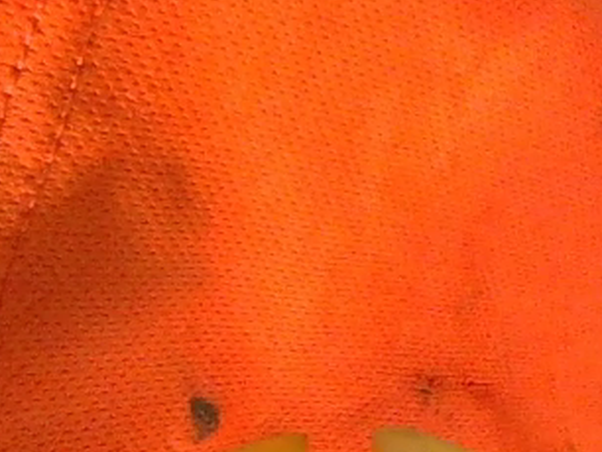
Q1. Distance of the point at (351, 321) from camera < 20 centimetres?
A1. Yes.

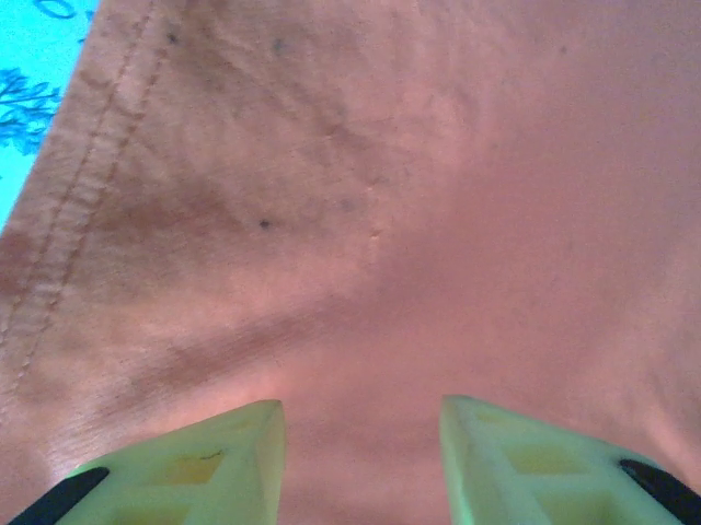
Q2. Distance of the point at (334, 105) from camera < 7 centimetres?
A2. No.

